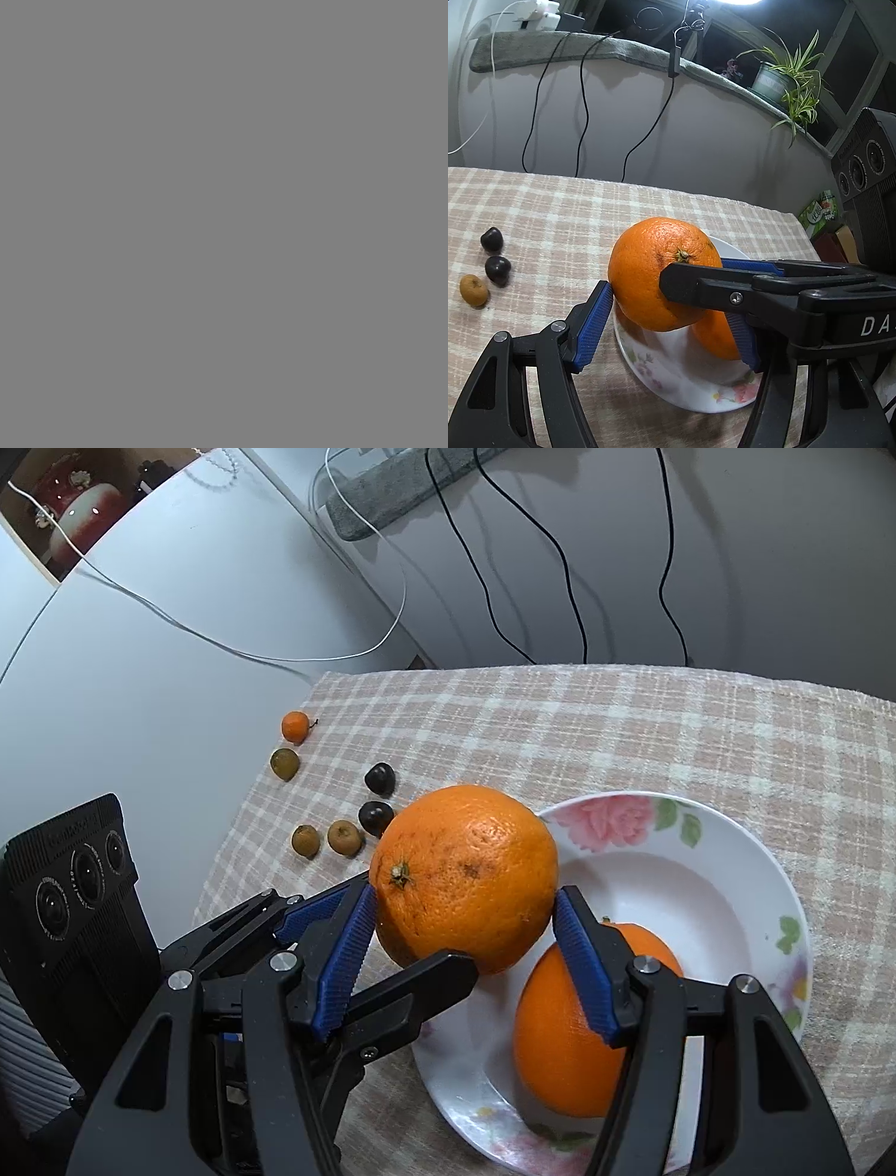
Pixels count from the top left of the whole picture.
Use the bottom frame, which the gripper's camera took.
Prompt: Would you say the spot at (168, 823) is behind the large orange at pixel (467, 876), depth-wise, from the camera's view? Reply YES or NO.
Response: YES.

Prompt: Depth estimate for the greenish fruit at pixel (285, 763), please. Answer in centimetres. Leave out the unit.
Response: 38.1

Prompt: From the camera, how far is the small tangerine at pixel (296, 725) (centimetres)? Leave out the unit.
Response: 40.1

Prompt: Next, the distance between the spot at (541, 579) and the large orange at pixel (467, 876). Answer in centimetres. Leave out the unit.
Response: 41.3

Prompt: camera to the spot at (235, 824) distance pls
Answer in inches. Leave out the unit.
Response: 16.6

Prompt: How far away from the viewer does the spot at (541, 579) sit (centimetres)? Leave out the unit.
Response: 37.2

